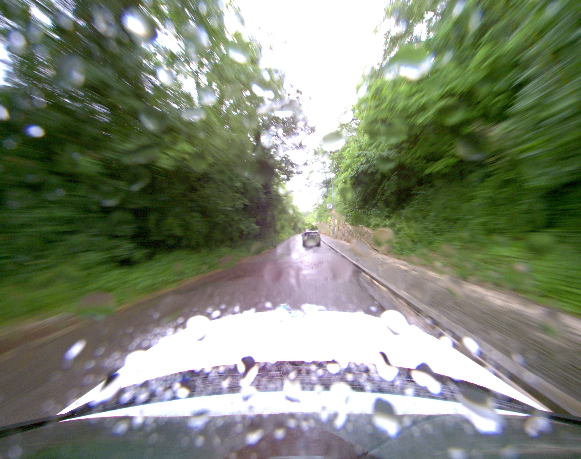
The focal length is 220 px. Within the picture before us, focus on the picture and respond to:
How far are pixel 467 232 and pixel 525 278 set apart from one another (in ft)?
8.75

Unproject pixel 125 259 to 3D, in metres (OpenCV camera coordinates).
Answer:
(-4.26, 0.78, 5.49)

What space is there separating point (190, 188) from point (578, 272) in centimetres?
1303

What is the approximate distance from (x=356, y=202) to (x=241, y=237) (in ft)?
29.7

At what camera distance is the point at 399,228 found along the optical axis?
10.6 meters

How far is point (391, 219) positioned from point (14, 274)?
12.9 metres

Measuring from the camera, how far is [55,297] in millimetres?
3963

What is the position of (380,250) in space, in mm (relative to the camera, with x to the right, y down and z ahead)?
(4056, 1038, 10249)

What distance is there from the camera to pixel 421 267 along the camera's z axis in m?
6.57

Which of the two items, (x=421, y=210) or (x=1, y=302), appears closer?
(x=1, y=302)

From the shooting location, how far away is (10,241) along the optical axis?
399 centimetres

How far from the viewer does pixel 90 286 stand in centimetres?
462

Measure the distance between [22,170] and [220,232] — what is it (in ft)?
25.1

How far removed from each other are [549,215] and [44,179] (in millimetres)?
10548

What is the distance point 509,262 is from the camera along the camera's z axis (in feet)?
15.6

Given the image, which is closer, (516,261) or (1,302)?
(1,302)

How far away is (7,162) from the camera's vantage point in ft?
13.2

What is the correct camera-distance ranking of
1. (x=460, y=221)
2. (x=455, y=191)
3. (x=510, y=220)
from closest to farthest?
(x=510, y=220), (x=460, y=221), (x=455, y=191)

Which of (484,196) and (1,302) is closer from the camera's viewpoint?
(1,302)

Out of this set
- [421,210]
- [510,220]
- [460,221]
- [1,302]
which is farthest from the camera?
[421,210]

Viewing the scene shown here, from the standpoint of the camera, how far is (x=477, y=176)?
885 cm

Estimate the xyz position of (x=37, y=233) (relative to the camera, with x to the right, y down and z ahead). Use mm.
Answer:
(-4975, 108, 4205)

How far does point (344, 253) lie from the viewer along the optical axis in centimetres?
1196
